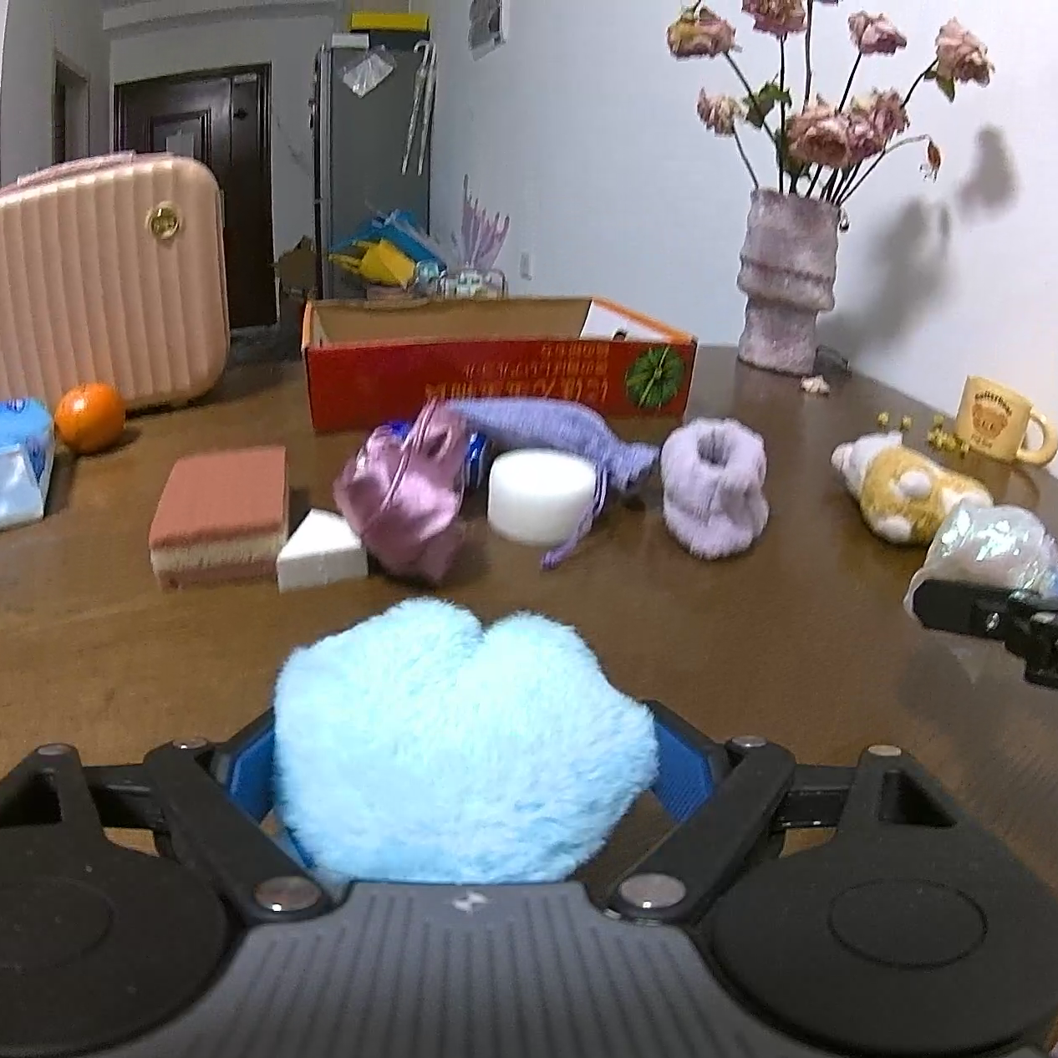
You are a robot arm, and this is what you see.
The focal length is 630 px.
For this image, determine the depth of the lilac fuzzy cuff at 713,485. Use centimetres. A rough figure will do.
31 centimetres
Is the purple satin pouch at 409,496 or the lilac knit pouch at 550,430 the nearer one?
the purple satin pouch
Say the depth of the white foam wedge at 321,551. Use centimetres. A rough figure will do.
29 centimetres
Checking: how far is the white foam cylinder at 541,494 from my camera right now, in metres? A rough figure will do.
0.32 metres
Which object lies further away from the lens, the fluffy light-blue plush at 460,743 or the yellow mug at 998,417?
the yellow mug
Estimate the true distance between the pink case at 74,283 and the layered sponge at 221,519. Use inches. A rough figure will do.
13 inches
